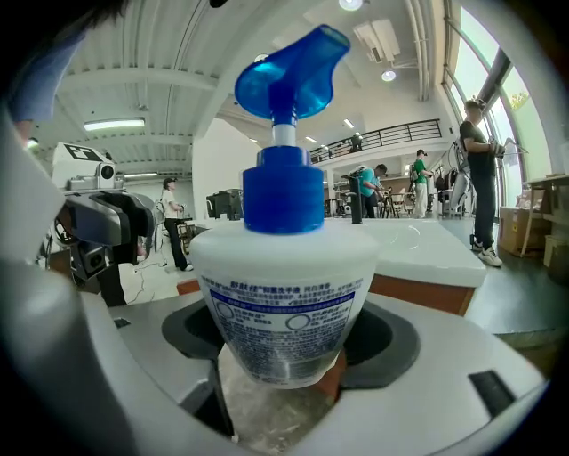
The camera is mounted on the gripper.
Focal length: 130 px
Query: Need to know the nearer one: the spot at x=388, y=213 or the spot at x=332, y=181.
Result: the spot at x=388, y=213
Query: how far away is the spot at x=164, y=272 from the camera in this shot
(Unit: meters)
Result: 1.82 m
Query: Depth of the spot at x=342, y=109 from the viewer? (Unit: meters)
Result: 5.02 m
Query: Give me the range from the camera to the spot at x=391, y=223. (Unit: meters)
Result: 0.42 m
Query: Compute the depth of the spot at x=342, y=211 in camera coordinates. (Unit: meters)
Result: 5.80 m
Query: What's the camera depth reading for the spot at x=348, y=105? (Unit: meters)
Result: 4.73 m
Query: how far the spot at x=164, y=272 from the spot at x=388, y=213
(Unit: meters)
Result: 4.61 m
